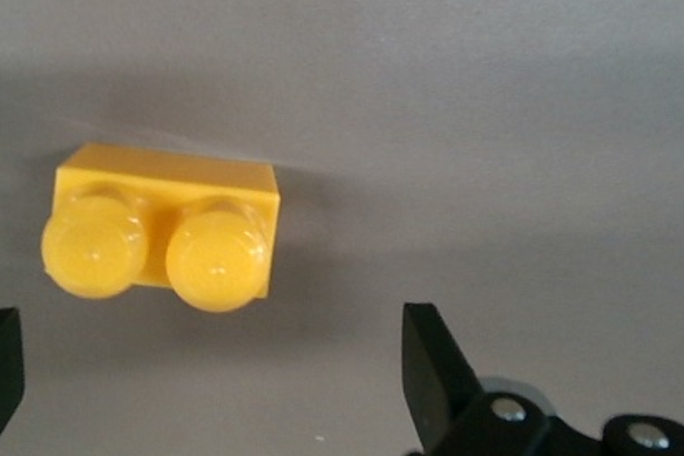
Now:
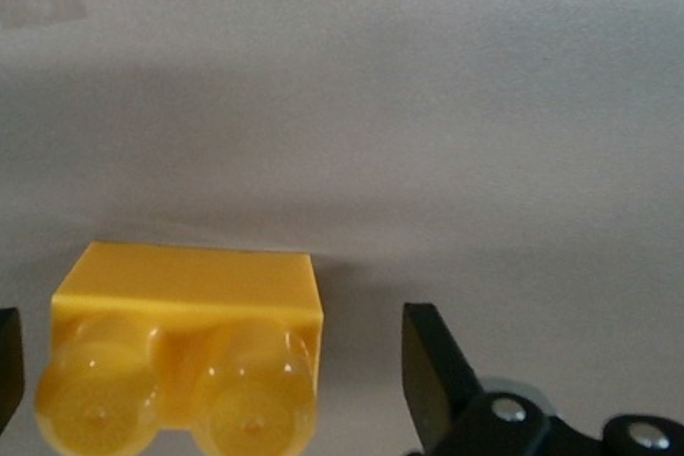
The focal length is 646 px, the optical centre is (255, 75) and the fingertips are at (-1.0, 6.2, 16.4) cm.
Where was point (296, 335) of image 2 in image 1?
[255, 211]
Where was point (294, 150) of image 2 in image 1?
[265, 75]
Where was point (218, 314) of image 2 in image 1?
[192, 191]
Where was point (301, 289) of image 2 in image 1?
[262, 181]
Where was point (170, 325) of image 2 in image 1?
[153, 197]
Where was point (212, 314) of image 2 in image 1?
[188, 191]
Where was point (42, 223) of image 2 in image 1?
[47, 123]
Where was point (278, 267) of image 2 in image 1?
[244, 169]
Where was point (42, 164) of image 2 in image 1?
[50, 74]
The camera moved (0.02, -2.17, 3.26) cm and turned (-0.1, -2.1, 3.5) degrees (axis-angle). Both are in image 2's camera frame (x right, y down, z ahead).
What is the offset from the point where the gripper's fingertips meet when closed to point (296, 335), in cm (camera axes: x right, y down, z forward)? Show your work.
In image 1: (255, 211)
Lens distortion: small
With the camera's turn undone = (255, 211) rotated by (0.1, 2.1, -3.5) degrees = (287, 209)
Disparity in y = 209 - 335 = -126 px
Pixels from centre = 209 - 75 = 134 px
Depth = (focal length × move down - pixels from centre × move ahead) / disparity = (646 × (-2.17) - 134 × 3.26) / (-126) = (-1401.82 - 436.84) / (-126) = -1838.66 / (-126) = 14.6 cm
Right of the camera = (x - centre x) × depth / focal length = (296 - 255) × 14.6 / 646 = 0.9 cm
Down from the camera = (y - centre y) × depth / focal length = (335 - 75) × 14.6 / 646 = 5.9 cm
From the fingertips = (right, down, depth) - fingertips = (0.9, 5.9, 14.6) - (-1.0, 6.2, 16.4) = (1.9, -0.3, -1.8) cm
Between the fingers? yes
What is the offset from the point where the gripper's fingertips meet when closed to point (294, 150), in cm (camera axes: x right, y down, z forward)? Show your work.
In image 1: (265, 75)
Lens distortion: small
With the camera's turn undone = (265, 75) rotated by (0.1, 2.1, -3.5) degrees = (289, 73)
Disparity in y = 73 - 150 = -77 px
Pixels from centre = 73 - 75 = -2 px
Depth = (focal length × move down - pixels from centre × move ahead) / disparity = (646 × (-2.17) - (-2) × 3.26) / (-77) = (-1401.82 - (-6.52)) / (-77) = -1395.3 / (-77) = 18.1 cm
Right of the camera = (x - centre x) × depth / focal length = (294 - 255) × 18.1 / 646 = 1.1 cm
Down from the camera = (y - centre y) × depth / focal length = (150 - 75) × 18.1 / 646 = 2.1 cm
From the fingertips = (right, down, depth) - fingertips = (1.1, 2.1, 18.1) - (-1.0, 6.2, 16.4) = (2.1, -4.1, 1.7) cm
Between the fingers? no
